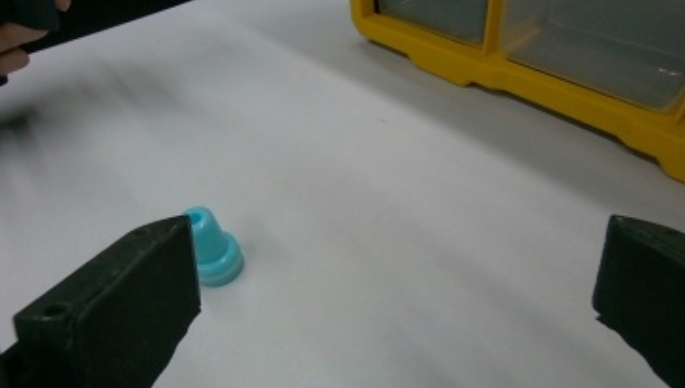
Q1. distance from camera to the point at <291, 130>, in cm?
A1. 28.7

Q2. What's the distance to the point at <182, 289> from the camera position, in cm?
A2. 8.6

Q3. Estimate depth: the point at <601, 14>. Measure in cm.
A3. 21.0

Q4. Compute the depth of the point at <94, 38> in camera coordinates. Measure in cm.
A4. 45.7

